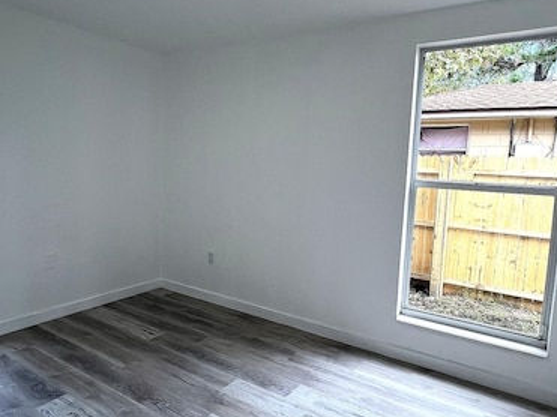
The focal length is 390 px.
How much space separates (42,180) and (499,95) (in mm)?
3413

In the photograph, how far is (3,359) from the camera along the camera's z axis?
2.68 metres

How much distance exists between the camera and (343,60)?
9.55 feet

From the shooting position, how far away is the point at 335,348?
9.77 ft

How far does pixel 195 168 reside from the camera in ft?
12.6

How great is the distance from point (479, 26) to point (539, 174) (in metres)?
0.99

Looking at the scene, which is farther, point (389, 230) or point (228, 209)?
point (228, 209)

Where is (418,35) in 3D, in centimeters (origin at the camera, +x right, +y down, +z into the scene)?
(95, -117, 259)

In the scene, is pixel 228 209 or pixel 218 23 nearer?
pixel 218 23

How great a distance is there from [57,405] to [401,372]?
2.10 m

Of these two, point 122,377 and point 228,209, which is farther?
point 228,209

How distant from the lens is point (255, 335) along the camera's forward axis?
10.4 ft

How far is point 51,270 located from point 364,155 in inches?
107

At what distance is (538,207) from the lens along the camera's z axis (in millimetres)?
2397

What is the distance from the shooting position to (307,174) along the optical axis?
317cm

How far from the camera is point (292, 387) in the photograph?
2.44m

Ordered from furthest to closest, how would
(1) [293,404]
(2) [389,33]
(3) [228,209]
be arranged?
(3) [228,209] > (2) [389,33] > (1) [293,404]

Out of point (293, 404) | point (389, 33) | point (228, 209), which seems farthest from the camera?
point (228, 209)

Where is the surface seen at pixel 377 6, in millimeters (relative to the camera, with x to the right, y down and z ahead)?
(653, -1319, 2516)

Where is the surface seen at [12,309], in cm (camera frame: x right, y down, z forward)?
(-205, 78, 308)

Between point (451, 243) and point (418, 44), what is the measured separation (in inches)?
54.6

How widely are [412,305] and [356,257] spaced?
531 millimetres

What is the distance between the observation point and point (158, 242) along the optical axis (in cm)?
416
